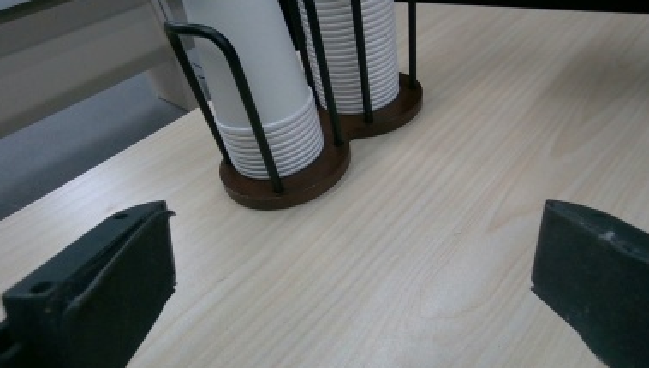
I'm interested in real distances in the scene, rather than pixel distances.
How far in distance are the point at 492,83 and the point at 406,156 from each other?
5.26 inches

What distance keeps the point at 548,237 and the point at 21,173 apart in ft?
7.292

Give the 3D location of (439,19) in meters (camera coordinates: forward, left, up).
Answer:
(0.487, -0.151, 0.216)

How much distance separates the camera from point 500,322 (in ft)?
0.588

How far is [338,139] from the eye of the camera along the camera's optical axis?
0.950 ft

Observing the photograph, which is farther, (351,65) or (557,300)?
(351,65)

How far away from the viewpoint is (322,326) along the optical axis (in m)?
0.193

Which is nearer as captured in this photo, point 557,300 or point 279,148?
point 557,300

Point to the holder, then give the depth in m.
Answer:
(303, 172), 0.275 m

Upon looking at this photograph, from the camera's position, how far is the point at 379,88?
0.312 m

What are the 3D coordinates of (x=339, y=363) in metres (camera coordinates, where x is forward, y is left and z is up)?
(0.177, -0.007, -0.086)

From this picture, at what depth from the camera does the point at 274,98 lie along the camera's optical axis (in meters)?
0.240

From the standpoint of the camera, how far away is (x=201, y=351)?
0.194 meters

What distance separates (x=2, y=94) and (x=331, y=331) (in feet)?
3.637

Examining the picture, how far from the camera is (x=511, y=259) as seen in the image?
0.205 m

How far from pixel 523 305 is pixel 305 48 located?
0.789 ft

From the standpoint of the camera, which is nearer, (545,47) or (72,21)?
(545,47)

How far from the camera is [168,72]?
179.0 centimetres
